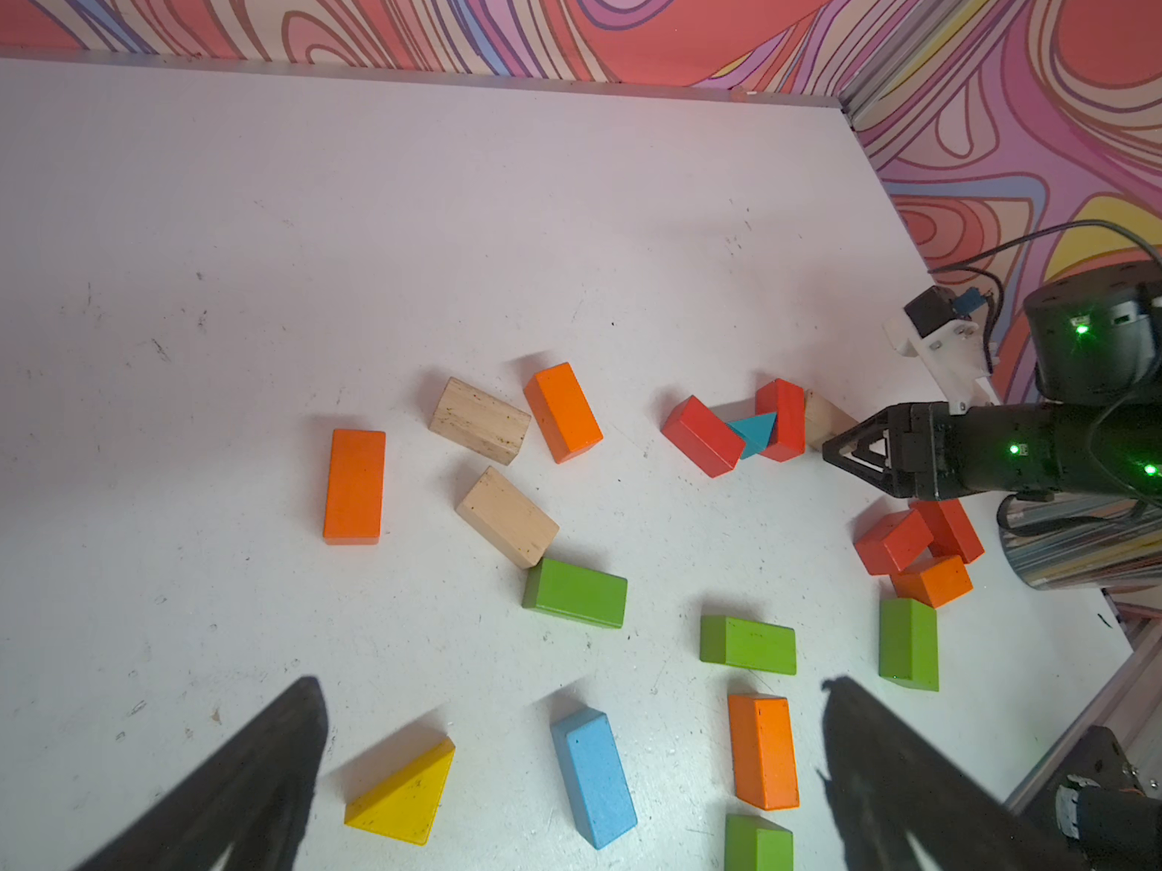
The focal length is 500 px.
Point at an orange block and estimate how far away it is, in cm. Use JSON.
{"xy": [358, 446], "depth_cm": 29.3}
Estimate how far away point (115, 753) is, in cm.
23.8
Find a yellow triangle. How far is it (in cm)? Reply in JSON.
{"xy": [397, 809], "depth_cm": 24.7}
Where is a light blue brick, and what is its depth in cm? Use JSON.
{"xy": [586, 750], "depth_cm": 28.7}
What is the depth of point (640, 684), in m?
0.337
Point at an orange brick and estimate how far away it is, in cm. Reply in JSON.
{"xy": [557, 400], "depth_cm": 35.6}
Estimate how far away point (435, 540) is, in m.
0.320
